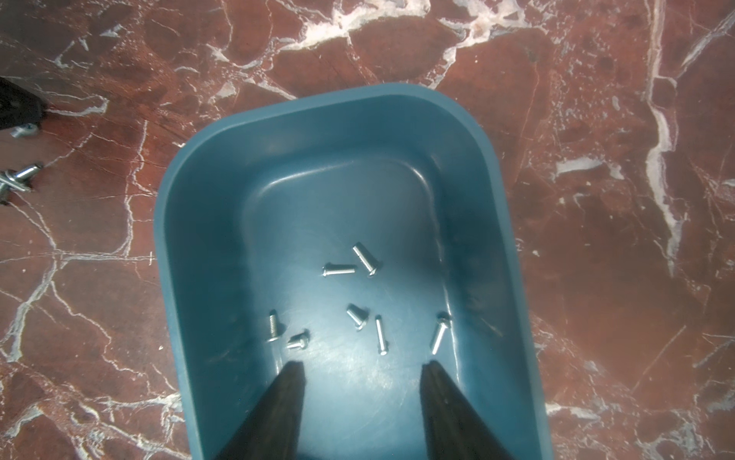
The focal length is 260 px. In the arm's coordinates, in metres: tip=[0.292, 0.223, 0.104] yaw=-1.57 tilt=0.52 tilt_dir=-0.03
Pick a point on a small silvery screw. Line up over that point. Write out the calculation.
Small silvery screw: pixel (379, 318)
Going straight down, the gripper lands at: (361, 310)
Offset right in the image ≈ 0.013 m
Offset up in the image ≈ -0.005 m
Image right, in the arm's axes = (cos(yaw), sin(yaw)) = (cos(-1.57), sin(-1.57)) = (0.001, -1.000)
Image up, in the arm's axes = (-sin(yaw), cos(yaw)) = (1.000, 0.001)
Move = offset right × image right + offset up × image up = 0.013 × (0.001, -1.000) + (-0.005) × (1.000, 0.001) = (-0.005, -0.013) m
Goal = tip + move = (0.292, 0.223) + (-0.005, -0.013) = (0.287, 0.210) m
Distance to move = √((-0.005)² + (-0.013)²) = 0.014 m
Lined up already (within 0.02 m)? 0.014 < 0.02, so yes
